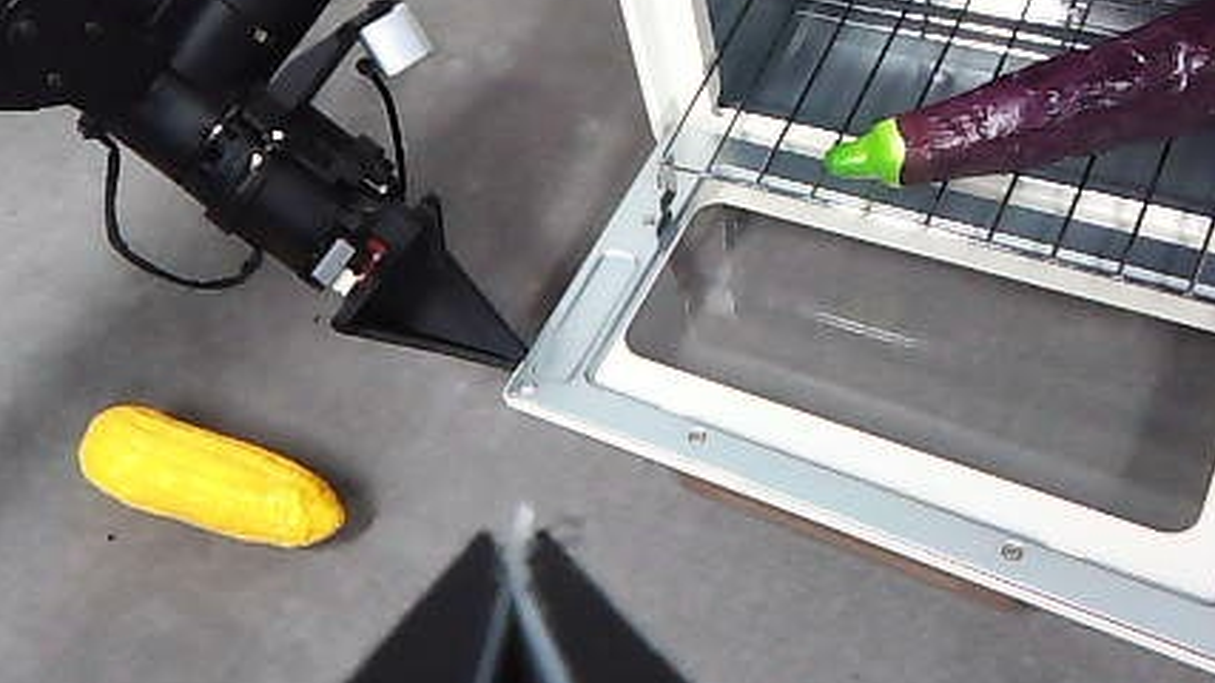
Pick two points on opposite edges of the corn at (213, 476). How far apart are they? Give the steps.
Physical size ≈ 3.9 cm
Opposite edges: (197, 523), (227, 438)
Apparent size = √((227 - 197)² + (523 - 438)²) = 90 px
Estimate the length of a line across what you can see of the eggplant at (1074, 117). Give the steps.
Physical size ≈ 3.7 cm
Opposite edges: (1055, 59), (1087, 153)
Apparent size = √((1087 - 1055)² + (153 - 59)²) = 99 px
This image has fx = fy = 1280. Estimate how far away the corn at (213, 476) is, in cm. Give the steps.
Distance = focal length · physical size / apparent size = 1280 · 3.9 / 90 = 55.5 cm
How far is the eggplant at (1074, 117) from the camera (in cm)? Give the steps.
Distance = focal length · physical size / apparent size = 1280 · 3.7 / 99 = 47.8 cm
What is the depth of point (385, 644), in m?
0.10
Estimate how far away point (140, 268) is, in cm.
68.2
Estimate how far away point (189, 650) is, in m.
0.56
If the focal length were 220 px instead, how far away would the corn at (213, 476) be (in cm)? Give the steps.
Distance = focal length · physical size / apparent size = 220 · 3.9 / 90 = 9.5 cm
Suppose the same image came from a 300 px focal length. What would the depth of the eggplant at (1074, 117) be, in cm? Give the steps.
Distance = focal length · physical size / apparent size = 300 · 3.7 / 99 = 11.2 cm
